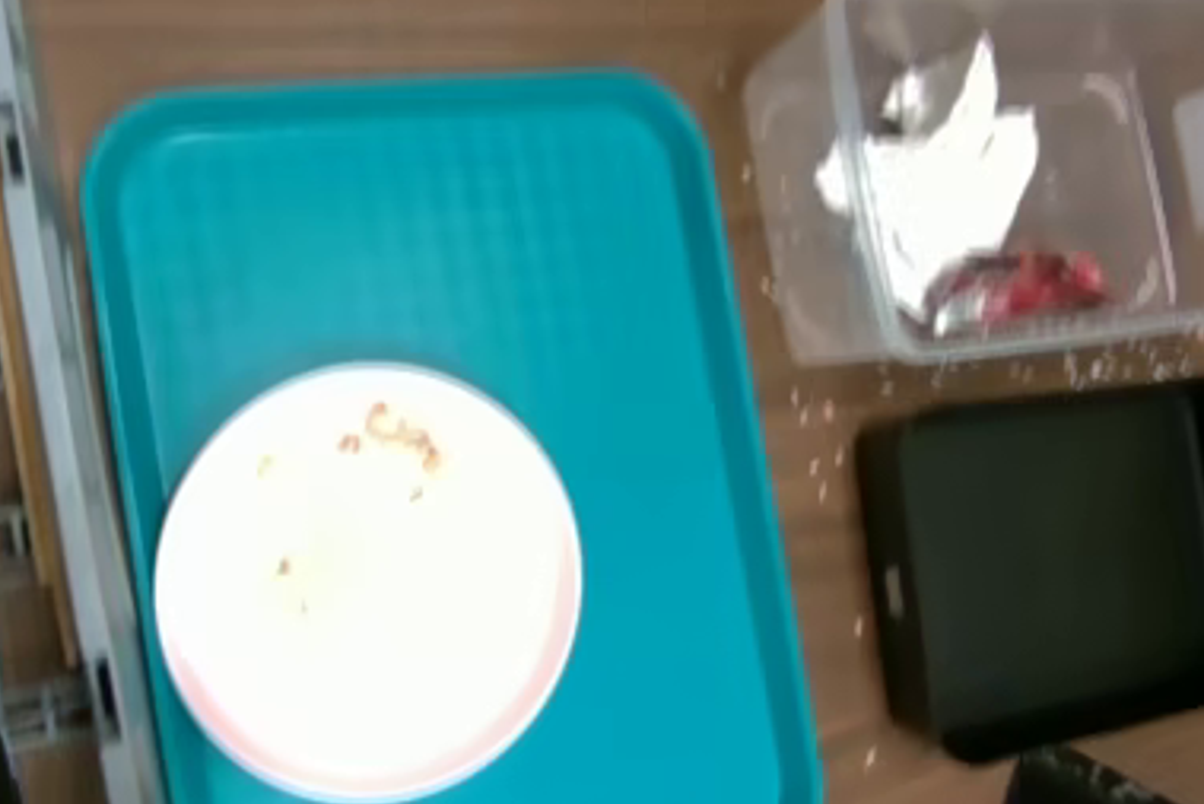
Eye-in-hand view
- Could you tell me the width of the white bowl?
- 188 mm
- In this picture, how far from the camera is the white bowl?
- 460 mm
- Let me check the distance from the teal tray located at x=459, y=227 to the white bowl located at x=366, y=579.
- 173 mm
